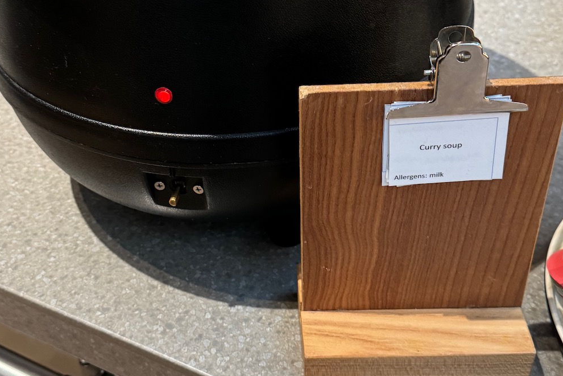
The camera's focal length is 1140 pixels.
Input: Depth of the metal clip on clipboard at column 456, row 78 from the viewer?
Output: 0.629m
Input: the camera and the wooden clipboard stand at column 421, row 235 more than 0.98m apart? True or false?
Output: False
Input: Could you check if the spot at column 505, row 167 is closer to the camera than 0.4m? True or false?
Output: False
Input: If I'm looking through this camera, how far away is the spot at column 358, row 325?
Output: 0.730m
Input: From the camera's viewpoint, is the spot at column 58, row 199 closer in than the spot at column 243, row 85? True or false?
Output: False
